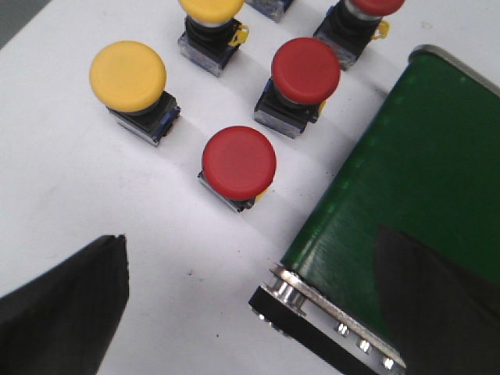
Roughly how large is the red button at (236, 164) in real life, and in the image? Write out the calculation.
Actual span ≈ 3.8 cm
Edges: (213, 188), (265, 136)
Span in pixels = sqrt((265 - 213)^2 + (188 - 136)^2) = 74 px
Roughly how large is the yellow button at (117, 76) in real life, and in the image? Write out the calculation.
Actual span ≈ 3.8 cm
Edges: (90, 76), (166, 76)
Span in pixels = 166 - 90 = 76 px
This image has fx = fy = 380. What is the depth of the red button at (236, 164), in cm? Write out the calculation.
Distance from the camera = focal length * actual span / span in pixels = 380 * 3.8 / 74 = 19.5 cm
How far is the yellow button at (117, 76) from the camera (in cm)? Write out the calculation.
Distance from the camera = focal length * actual span / span in pixels = 380 * 3.8 / 76 = 19.0 cm
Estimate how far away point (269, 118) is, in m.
0.258
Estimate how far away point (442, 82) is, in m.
0.221
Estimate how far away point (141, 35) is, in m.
0.281
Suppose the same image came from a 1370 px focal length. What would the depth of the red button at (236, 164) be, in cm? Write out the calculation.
Distance from the camera = focal length * actual span / span in pixels = 1370 * 3.8 / 74 = 70.4 cm
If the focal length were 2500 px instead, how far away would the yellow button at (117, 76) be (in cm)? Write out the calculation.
Distance from the camera = focal length * actual span / span in pixels = 2500 * 3.8 / 76 = 125.0 cm
